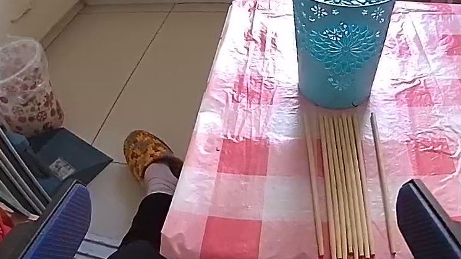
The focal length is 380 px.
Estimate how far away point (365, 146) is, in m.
0.428
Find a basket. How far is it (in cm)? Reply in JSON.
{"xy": [335, 18], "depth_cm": 38.5}
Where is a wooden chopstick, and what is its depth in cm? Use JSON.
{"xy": [311, 152], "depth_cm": 42.3}
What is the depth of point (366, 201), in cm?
36.4
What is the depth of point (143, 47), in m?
1.396
